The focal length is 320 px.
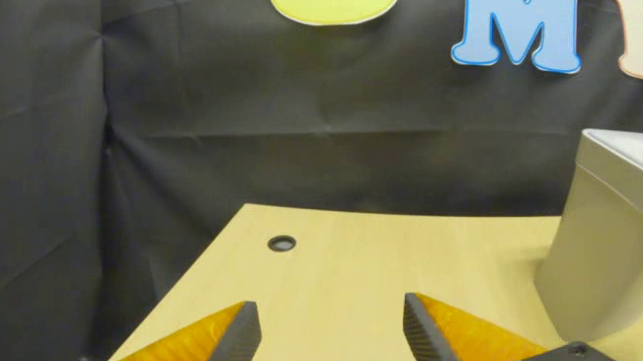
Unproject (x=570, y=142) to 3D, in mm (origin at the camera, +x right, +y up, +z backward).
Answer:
(753, 117, -733)

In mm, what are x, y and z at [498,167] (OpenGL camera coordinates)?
(506, 37, -806)

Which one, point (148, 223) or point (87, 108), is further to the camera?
point (148, 223)

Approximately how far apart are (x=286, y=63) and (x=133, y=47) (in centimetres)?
52.7

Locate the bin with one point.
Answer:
(618, 245)

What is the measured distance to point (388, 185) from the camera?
34.55 inches

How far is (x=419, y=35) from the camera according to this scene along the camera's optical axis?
2.307 feet

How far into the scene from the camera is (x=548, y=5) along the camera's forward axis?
59.1 cm

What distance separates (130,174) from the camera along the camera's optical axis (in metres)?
0.995

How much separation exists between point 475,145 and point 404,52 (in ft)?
1.130

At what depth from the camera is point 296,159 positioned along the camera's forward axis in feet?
2.898

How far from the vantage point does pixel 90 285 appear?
2.677 ft

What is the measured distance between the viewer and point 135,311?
1.014m

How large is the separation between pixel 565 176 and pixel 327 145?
2.485ft

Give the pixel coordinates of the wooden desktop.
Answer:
(334,266)

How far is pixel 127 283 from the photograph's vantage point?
3.293 ft

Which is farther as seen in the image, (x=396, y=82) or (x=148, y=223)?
(x=148, y=223)

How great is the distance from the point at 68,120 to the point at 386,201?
3.292 ft
